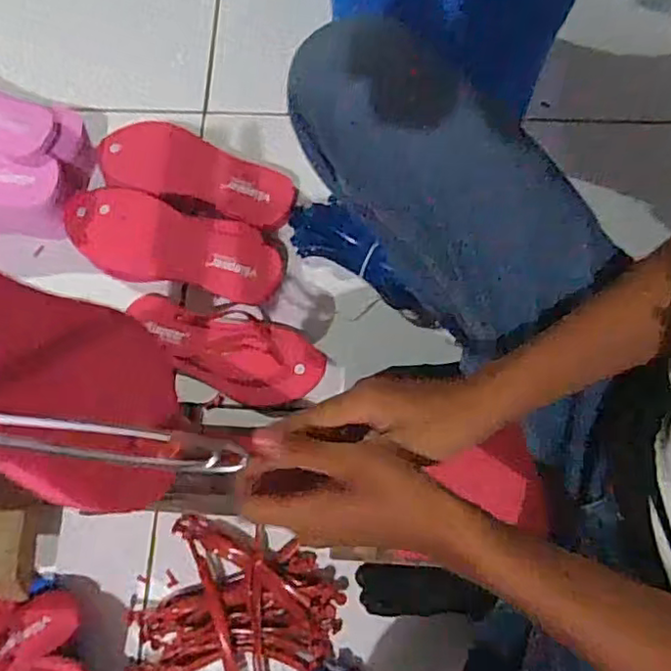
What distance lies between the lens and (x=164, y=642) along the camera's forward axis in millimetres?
650

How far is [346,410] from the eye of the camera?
42.2cm

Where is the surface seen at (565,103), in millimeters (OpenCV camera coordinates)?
(302, -305, 815)

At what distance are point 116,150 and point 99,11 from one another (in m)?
0.419

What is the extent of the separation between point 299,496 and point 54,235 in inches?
22.68

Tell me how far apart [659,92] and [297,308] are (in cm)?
55.6

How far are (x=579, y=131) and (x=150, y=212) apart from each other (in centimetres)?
55.2

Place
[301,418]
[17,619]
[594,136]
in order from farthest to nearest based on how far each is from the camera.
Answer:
[594,136], [17,619], [301,418]

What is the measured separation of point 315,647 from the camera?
650 millimetres

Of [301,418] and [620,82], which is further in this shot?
[620,82]

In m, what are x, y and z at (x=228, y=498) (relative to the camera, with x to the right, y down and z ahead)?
(-0.065, 0.099, 0.377)

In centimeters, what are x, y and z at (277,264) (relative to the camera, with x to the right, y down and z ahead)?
(-6.8, -8.3, 72.5)

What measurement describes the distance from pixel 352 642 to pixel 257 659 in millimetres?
100

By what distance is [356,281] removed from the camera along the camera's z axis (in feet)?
2.502

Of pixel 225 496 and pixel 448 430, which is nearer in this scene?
pixel 225 496

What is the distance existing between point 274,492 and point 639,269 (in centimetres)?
28.9

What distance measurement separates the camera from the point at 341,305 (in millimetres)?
758

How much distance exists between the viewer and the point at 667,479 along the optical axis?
1.347ft

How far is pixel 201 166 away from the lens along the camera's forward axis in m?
0.740

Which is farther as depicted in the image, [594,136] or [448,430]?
[594,136]

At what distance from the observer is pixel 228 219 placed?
735mm

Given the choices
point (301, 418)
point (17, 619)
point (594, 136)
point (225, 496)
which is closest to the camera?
point (225, 496)

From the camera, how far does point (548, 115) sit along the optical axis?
80.9cm
